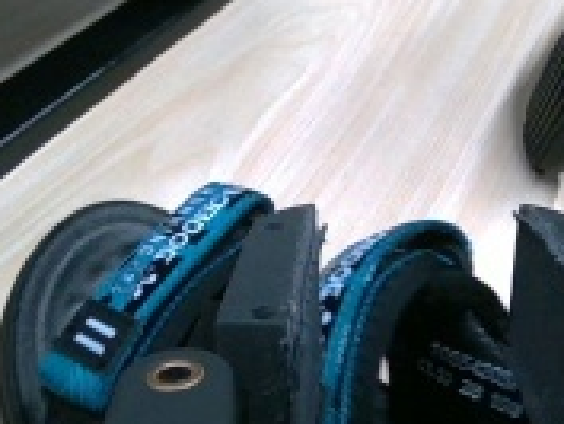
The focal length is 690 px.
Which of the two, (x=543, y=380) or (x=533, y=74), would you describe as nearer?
(x=543, y=380)

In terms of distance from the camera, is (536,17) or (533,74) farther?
(536,17)

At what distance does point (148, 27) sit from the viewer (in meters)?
0.325

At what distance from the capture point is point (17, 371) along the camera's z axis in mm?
187

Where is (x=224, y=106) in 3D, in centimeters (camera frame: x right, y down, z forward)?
(-2.4, -4.6, 30.6)

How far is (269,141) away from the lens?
292 millimetres

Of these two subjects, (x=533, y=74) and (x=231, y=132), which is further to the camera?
(x=533, y=74)

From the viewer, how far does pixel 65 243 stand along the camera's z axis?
0.688 ft

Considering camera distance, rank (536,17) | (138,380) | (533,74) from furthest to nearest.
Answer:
(536,17), (533,74), (138,380)

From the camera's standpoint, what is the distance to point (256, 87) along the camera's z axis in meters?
0.317

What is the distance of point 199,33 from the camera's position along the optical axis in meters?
0.343

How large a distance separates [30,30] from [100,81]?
63 millimetres

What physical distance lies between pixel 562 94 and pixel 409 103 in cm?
7.3

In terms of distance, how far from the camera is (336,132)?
0.981 feet

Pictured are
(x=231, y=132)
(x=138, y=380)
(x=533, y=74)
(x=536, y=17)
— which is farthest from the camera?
(x=536, y=17)

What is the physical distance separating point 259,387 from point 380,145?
0.228 meters

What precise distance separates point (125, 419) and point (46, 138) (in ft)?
0.777

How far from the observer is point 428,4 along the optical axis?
1.236 feet

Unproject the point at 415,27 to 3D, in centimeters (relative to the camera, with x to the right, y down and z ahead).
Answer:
(7.1, -9.8, 36.1)

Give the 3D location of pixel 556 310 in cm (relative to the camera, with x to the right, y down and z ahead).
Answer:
(3.6, 1.3, 8.6)

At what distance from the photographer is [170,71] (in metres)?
0.322

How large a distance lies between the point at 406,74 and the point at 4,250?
0.630ft

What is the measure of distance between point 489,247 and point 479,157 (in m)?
0.051
